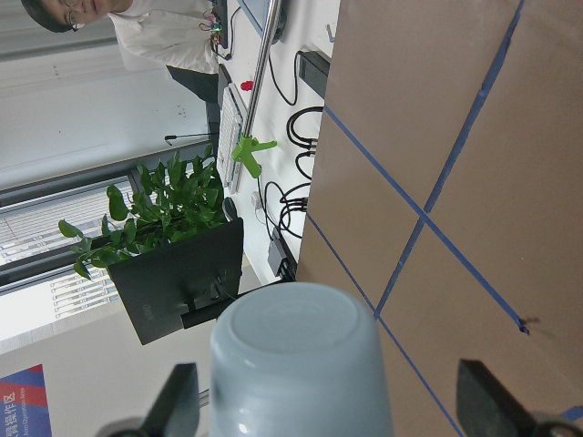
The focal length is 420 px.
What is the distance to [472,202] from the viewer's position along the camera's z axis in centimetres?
43.1

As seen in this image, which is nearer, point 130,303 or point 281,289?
point 281,289

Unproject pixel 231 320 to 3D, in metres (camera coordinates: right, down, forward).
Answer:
(-0.022, 0.035, 0.141)

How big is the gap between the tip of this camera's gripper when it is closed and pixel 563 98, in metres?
0.289

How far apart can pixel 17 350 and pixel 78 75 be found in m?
1.971

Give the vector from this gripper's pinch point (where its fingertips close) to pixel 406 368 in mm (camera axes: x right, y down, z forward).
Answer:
(162, 178, 500)

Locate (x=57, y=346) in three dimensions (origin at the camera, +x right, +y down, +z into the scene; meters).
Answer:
(-1.360, 0.743, 2.390)

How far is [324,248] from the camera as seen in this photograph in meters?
0.795

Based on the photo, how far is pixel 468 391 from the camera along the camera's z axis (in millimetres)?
135

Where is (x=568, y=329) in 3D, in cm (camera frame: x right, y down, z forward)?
(24.4, 10.1, 37.6)

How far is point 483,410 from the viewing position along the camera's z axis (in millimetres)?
125

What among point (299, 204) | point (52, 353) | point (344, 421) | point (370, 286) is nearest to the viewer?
point (344, 421)

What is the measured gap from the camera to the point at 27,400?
2.201 metres

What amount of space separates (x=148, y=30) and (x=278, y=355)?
1389 millimetres

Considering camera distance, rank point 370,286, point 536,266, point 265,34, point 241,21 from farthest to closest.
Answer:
point 241,21 → point 265,34 → point 370,286 → point 536,266

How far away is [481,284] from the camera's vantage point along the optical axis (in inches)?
17.96

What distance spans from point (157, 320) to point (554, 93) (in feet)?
3.554

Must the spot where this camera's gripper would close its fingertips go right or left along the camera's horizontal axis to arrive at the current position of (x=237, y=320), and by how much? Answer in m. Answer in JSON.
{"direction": "left", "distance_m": 0.031}

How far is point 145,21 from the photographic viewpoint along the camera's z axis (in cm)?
127.2

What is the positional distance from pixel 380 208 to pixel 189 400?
1.577 feet

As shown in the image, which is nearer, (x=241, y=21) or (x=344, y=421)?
(x=344, y=421)

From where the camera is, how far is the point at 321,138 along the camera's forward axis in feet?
2.203

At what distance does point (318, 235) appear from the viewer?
2.635ft

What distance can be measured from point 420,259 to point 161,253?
0.603m

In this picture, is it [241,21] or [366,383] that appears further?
[241,21]

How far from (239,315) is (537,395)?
425 millimetres

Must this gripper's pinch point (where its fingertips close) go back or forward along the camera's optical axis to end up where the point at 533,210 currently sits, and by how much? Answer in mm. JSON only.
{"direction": "forward", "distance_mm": 211}
